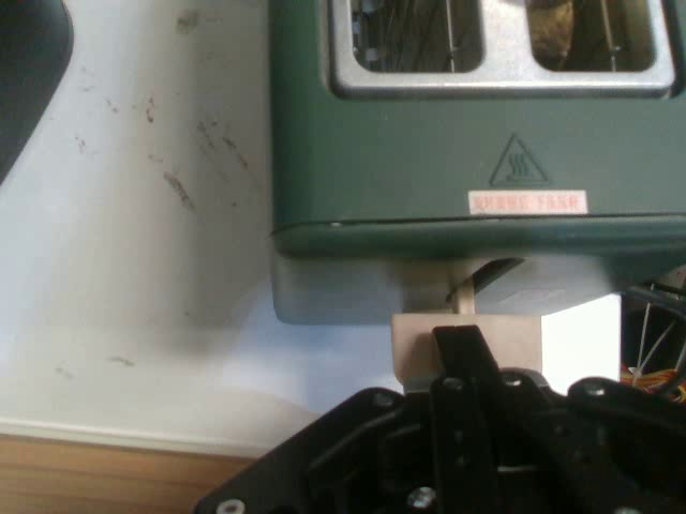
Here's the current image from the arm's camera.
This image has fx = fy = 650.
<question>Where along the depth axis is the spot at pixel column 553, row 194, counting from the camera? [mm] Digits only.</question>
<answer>163</answer>
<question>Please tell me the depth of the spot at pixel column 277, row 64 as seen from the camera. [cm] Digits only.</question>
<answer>17.1</answer>
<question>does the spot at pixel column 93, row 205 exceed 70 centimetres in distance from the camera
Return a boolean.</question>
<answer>false</answer>
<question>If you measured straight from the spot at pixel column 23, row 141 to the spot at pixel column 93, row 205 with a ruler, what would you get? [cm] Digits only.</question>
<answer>4.4</answer>
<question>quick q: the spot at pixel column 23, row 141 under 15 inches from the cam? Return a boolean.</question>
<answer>true</answer>
